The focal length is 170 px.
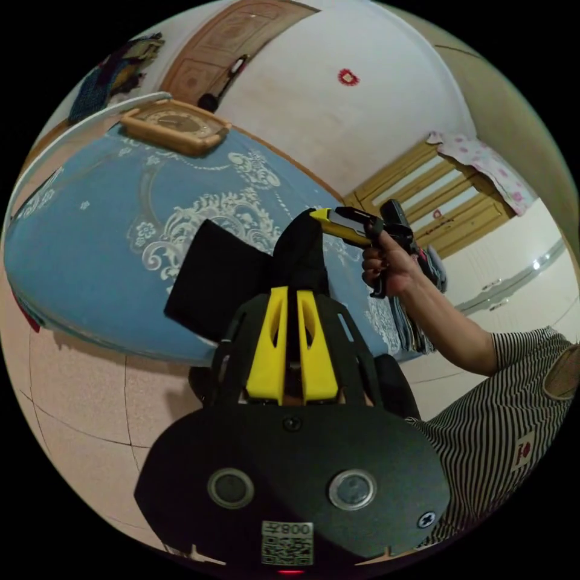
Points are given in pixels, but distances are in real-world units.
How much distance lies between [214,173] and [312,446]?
73.3 cm

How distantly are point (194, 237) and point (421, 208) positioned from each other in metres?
2.86

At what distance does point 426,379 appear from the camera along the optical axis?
1.50 meters

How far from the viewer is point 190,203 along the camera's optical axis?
392mm

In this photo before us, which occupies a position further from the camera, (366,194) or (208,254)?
(366,194)

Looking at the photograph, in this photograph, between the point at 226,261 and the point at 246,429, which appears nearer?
the point at 246,429

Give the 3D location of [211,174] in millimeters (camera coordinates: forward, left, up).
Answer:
(480, 300, 435)

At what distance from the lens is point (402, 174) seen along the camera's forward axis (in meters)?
2.13

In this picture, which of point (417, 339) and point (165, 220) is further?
point (417, 339)

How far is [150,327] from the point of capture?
24.4 cm

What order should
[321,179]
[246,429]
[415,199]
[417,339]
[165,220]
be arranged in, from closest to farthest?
[246,429] < [165,220] < [417,339] < [415,199] < [321,179]

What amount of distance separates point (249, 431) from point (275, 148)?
126.86 inches

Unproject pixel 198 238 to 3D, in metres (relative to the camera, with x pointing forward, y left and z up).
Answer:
(0.358, 0.230, 0.134)

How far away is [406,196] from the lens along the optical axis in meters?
2.09

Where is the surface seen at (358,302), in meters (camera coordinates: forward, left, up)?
(0.788, -0.313, -0.037)

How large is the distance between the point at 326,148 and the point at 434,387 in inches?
148.32

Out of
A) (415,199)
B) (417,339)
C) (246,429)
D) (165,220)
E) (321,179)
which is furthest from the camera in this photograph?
(321,179)

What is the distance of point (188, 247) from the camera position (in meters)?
0.35

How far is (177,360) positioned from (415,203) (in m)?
3.09

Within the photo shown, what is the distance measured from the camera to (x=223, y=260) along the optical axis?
38.6cm

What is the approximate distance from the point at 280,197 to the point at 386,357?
0.94 metres

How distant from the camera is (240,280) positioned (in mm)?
399

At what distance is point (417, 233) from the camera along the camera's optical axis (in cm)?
191.4
